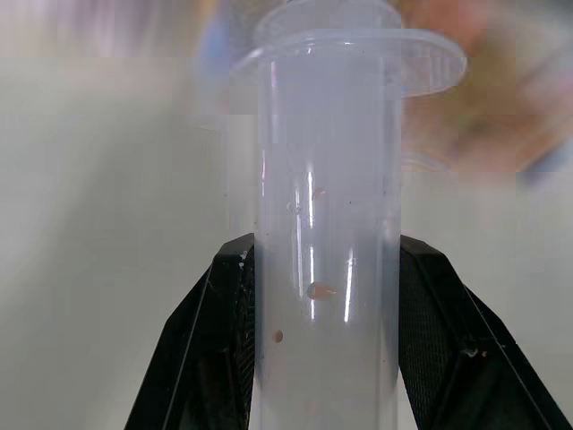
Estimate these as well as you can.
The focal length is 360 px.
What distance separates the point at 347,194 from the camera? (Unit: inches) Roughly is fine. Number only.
3
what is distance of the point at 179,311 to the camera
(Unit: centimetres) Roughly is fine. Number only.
7
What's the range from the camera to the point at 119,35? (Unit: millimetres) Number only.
246
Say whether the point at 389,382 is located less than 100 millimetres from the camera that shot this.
Yes
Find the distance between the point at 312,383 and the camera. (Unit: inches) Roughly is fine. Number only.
3
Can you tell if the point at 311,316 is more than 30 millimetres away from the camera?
Yes
